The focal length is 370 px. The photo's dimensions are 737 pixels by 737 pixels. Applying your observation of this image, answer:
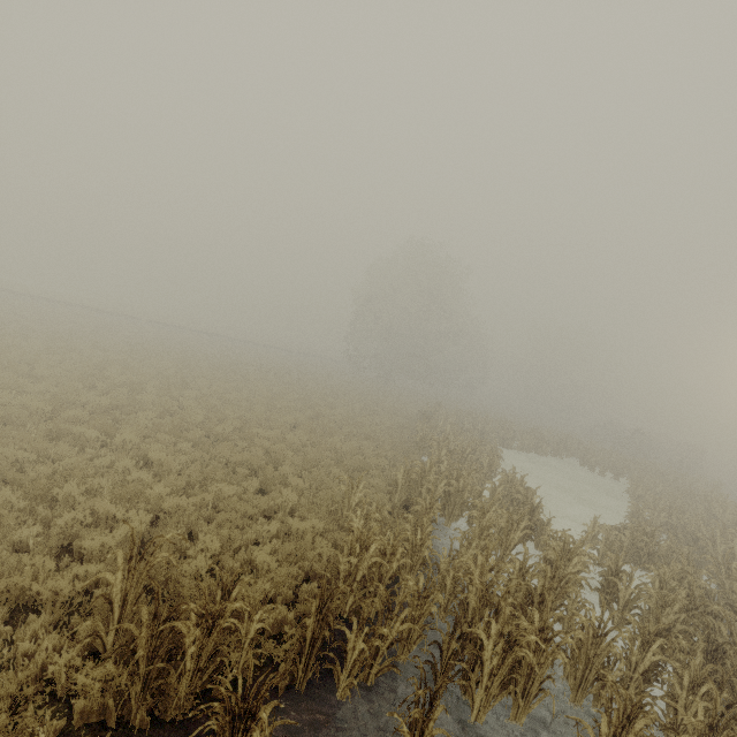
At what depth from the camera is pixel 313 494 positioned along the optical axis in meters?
11.3

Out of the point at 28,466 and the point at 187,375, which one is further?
the point at 187,375

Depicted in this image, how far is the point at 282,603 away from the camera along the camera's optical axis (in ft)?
22.3

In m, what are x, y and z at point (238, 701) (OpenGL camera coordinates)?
(-1.24, -3.19, -3.53)

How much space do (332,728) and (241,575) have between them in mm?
3142

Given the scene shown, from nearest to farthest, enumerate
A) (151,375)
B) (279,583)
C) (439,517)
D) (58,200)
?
(279,583)
(439,517)
(151,375)
(58,200)

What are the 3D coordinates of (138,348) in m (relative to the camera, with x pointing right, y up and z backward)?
(-15.84, 1.39, -25.41)

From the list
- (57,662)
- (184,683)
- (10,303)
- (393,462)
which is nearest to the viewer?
(184,683)

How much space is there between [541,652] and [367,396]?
1065 inches

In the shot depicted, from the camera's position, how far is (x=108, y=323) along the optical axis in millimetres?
33625

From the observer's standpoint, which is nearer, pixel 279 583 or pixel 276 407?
pixel 279 583

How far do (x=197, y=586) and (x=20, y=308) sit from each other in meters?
34.7

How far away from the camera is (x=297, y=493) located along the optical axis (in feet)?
35.5

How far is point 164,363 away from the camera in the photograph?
71.5ft

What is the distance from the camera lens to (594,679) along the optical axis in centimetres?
645

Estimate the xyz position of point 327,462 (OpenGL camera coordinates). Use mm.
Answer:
(-1534, -3522, -13828)

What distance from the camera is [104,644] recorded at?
15.7ft

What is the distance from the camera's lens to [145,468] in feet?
33.4

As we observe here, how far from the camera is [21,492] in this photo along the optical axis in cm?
705

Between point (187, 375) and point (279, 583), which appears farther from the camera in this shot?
point (187, 375)
